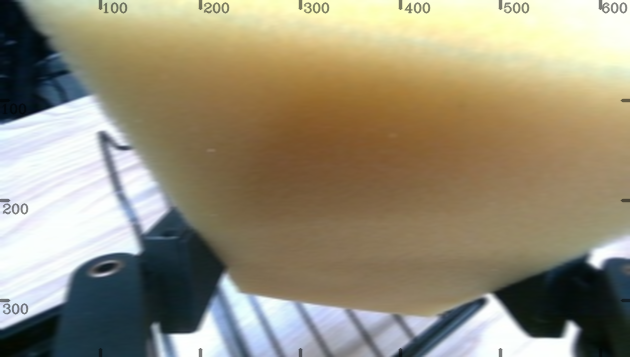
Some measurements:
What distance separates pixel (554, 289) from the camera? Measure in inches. 2.6 inches
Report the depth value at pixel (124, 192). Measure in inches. 9.1 inches
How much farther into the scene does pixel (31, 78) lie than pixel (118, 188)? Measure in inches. 44.5 inches
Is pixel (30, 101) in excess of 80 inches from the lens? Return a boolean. false
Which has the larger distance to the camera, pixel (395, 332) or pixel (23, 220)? pixel (23, 220)
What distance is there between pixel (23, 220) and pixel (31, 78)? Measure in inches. 62.6 inches
